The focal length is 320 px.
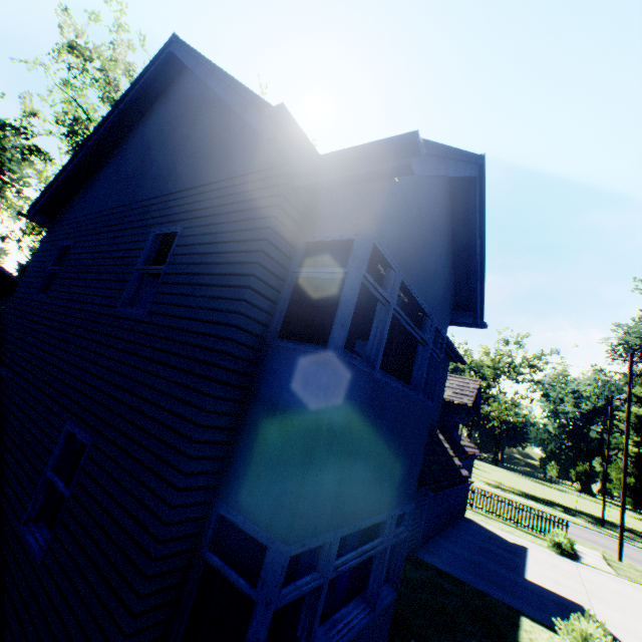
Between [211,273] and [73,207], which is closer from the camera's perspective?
[211,273]

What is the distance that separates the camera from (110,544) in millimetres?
3631

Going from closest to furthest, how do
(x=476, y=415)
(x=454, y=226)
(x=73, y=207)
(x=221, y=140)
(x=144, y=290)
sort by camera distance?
(x=221, y=140) < (x=454, y=226) < (x=73, y=207) < (x=144, y=290) < (x=476, y=415)

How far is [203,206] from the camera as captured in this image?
525 cm

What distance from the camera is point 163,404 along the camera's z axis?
13.1ft

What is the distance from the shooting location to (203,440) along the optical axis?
3.57 meters

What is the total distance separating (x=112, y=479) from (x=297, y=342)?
288cm

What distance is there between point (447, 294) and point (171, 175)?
6.20 m

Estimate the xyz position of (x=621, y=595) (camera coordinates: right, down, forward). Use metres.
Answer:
(11.59, 10.58, 12.38)

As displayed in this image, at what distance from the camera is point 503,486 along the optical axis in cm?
3997

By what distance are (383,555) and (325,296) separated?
14.7ft

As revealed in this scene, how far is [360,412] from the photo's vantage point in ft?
13.4

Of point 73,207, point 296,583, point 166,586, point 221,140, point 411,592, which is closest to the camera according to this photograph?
point 166,586

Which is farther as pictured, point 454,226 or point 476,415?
point 476,415

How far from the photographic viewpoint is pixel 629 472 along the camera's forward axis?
54125 mm

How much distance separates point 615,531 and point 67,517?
42590 mm

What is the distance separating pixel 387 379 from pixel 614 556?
80.7 feet

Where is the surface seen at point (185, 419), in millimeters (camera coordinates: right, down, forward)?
(-1563, 1136, 3691)

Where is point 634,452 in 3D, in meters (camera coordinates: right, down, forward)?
(49.41, 20.79, 50.59)

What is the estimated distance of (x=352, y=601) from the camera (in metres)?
5.38

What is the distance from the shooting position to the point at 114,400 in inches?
182

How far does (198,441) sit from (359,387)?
6.41 ft

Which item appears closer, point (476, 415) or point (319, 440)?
point (319, 440)
